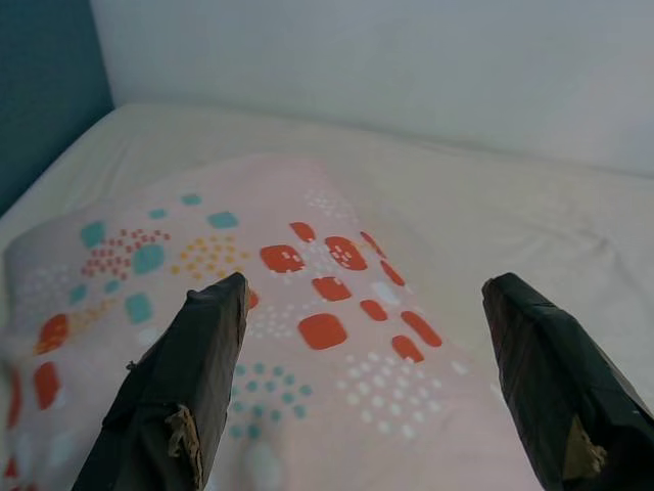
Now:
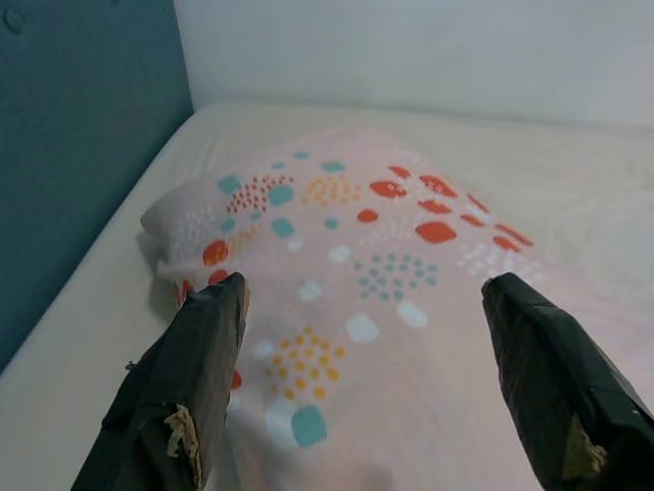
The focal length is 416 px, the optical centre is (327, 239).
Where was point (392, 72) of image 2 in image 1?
[338, 82]
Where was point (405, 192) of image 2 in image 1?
[301, 264]
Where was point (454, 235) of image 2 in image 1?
[344, 337]
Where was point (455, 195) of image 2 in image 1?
[363, 268]
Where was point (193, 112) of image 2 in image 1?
[111, 108]
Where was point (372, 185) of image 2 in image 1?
[263, 252]
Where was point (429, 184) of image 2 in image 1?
[335, 251]
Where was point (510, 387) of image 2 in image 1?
on the gripper
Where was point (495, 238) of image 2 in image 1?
[394, 340]
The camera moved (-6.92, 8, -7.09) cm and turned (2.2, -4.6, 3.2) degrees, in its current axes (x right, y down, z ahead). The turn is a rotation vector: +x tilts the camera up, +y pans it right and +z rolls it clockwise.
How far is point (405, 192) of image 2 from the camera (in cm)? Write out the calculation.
In image 1: (301, 264)
Lens distortion: small
Corrected for the turn = (301, 264) rotated by (-2.2, 4.6, -3.2) degrees = (336, 281)
Disparity in y = 281 - 192 = 89 px
Pixels from centre = 281 - 239 = 42 px
Depth = (focal length * move down - pixels from centre * move ahead) / disparity = (416 * 8 - 42 * (-7.09)) / 89 = (3328 - (-297.78)) / 89 = 3625.78 / 89 = 40.7 cm
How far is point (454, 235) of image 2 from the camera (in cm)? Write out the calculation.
In image 1: (344, 337)
Lens distortion: small
Corrected for the turn = (344, 337) rotated by (-2.2, 4.6, -3.2) degrees = (384, 353)
Disparity in y = 353 - 235 = 118 px
Pixels from centre = 353 - 239 = 114 px
Depth = (focal length * move down - pixels from centre * move ahead) / disparity = (416 * 8 - 114 * (-7.09)) / 118 = (3328 - (-808.26)) / 118 = 4136.26 / 118 = 35.1 cm
